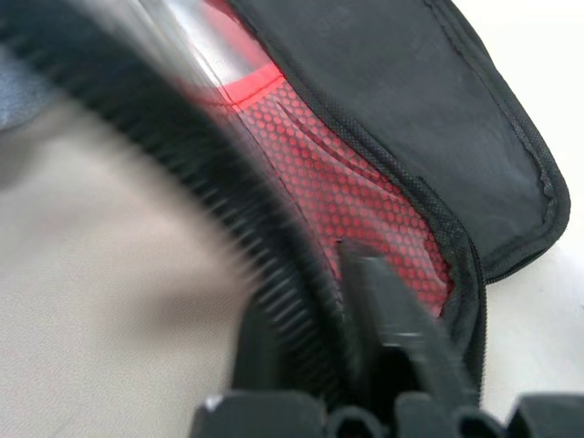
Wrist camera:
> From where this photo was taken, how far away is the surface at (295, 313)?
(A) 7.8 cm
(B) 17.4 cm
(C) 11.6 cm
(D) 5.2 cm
A
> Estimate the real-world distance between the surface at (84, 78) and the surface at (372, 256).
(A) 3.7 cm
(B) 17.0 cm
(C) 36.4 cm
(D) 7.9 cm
D
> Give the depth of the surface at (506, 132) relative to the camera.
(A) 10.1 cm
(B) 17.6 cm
B
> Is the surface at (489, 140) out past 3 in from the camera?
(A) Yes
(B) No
A
